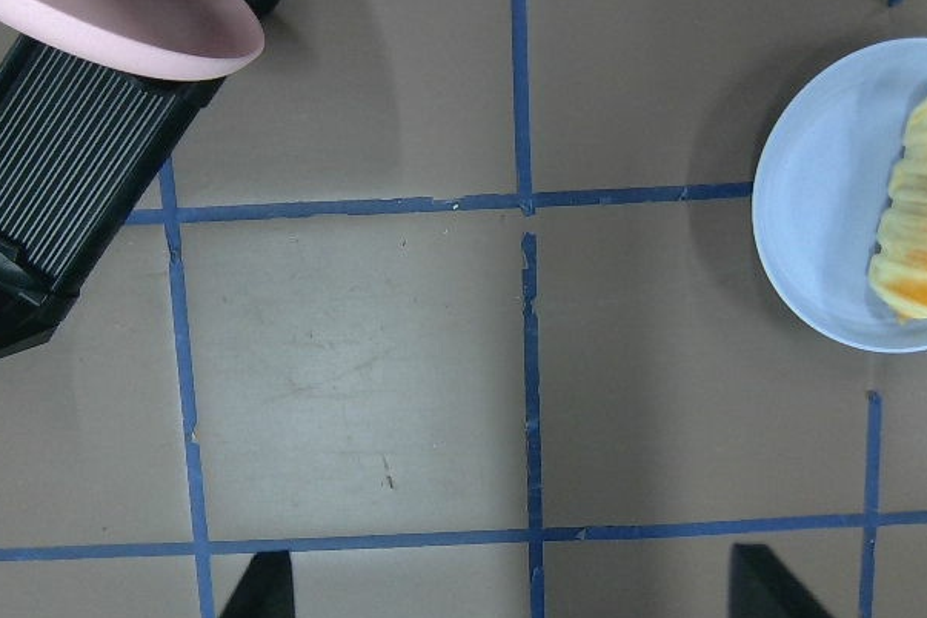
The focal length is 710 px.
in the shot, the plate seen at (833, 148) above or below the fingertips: Above.
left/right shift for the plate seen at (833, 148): Right 24 centimetres.
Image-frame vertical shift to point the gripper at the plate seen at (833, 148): Up.
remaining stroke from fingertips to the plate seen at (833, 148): 33 centimetres.
